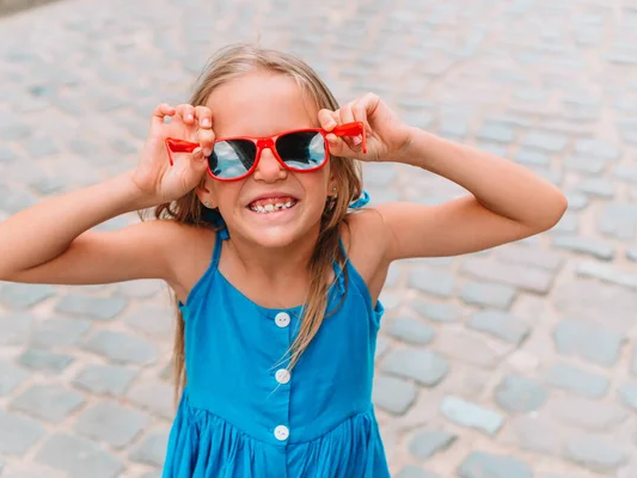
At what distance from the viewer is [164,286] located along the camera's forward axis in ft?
13.4

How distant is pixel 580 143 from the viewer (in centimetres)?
530

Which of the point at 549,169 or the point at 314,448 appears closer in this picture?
the point at 314,448

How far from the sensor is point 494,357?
362cm

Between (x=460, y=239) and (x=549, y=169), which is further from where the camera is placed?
(x=549, y=169)

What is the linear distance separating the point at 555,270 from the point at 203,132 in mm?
2815

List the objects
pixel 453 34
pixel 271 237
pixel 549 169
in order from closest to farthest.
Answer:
pixel 271 237 < pixel 549 169 < pixel 453 34

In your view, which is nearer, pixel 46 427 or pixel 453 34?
pixel 46 427

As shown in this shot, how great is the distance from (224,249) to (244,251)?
0.24 ft

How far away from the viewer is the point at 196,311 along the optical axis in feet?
6.72

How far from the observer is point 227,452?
205cm

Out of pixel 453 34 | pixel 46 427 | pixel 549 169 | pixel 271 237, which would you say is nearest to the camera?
pixel 271 237

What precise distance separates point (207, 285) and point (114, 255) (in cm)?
24

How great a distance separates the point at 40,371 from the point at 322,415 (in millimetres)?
1922

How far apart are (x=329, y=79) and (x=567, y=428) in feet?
11.6

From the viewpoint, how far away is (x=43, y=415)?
10.9 ft

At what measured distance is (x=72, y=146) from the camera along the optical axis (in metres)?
5.27

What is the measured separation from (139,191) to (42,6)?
21.4 feet

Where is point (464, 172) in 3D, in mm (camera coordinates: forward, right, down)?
(1942, 344, -157)

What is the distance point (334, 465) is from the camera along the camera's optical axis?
2055mm

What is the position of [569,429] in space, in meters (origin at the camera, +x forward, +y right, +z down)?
(3.26, 1.00, 0.76)

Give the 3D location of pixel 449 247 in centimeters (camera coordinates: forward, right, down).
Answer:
(208, 33, 2)

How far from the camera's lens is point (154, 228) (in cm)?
199
